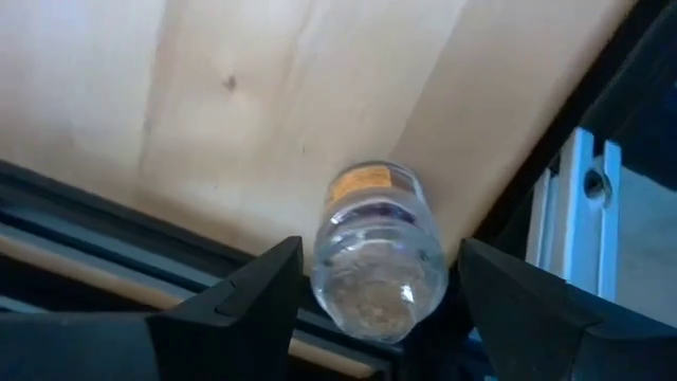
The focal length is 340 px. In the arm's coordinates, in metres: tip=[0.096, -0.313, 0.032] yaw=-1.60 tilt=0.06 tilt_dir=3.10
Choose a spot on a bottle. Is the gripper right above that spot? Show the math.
Bottle: pixel (372, 254)
Spot straight below the gripper: (373, 254)
Error right in the picture ≈ -0.001 m
Error up in the picture ≈ 0.005 m
Picture right, in the arm's axes = (cos(yaw), sin(yaw)) = (cos(-1.60), sin(-1.60)) = (-0.029, -1.000)
Picture up, in the arm's axes = (-sin(yaw), cos(yaw)) = (1.000, -0.029)
Move = error right · picture right + error up · picture up = -0.001 · (-0.029, -1.000) + 0.005 · (1.000, -0.029) = (0.005, 0.001) m
Goal = tip + move = (0.096, -0.313) + (0.005, 0.001) = (0.101, -0.312) m
Length of the move = √(0.005² + 0.001²) = 0.005 m
Lined up (within 0.02 m)? 0.005 < 0.02, so yes
